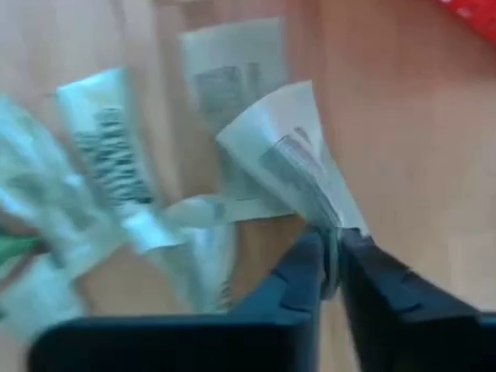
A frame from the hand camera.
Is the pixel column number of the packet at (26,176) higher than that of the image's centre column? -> no
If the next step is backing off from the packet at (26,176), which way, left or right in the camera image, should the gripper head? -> right
